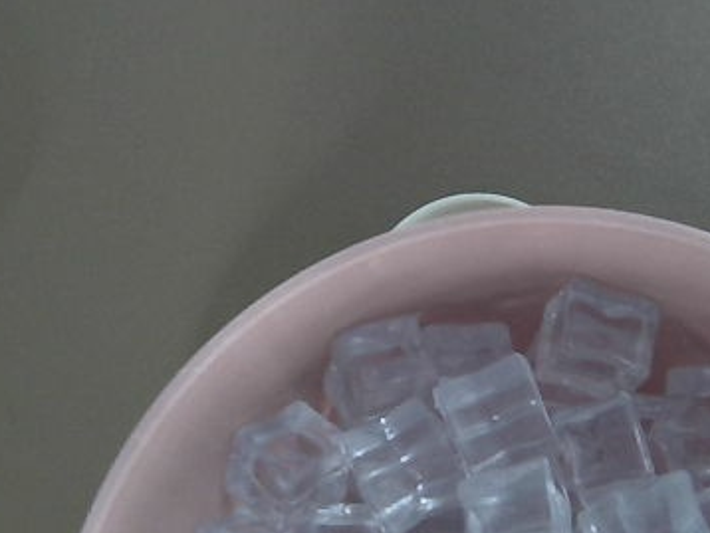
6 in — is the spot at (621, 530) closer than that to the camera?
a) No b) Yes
a
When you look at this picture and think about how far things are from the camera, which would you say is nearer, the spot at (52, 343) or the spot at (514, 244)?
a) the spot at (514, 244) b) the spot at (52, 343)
a
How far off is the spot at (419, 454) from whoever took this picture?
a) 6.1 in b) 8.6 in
b
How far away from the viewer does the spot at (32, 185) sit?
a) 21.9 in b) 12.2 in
b
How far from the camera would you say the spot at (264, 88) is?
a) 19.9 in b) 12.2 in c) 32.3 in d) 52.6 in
b
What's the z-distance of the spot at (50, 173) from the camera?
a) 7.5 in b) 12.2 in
b
